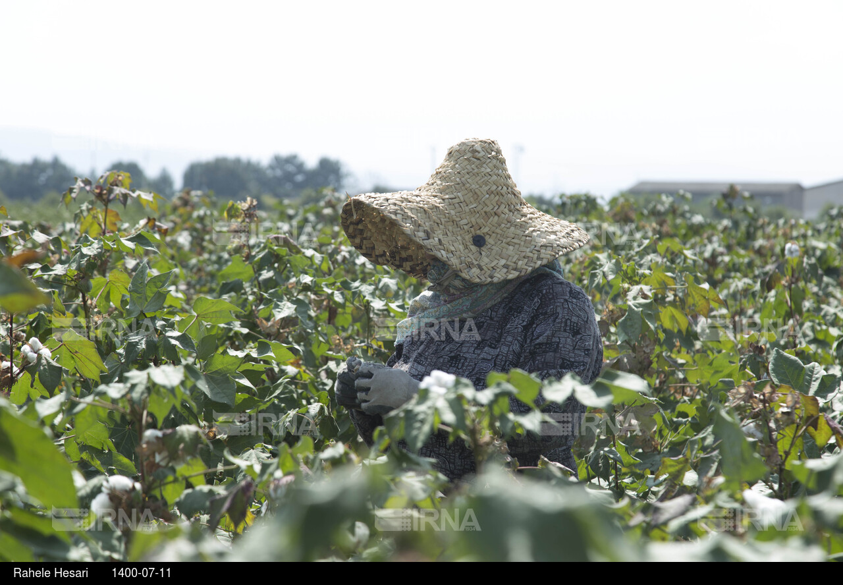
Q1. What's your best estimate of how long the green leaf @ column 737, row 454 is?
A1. Around 0.10 meters long.

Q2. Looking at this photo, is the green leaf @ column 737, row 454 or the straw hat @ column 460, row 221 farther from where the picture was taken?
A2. The straw hat lies farther out.

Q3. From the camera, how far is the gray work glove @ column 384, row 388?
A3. Close to 1.75 meters.

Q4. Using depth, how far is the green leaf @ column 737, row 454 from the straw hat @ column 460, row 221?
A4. About 0.84 meters, straight-line.

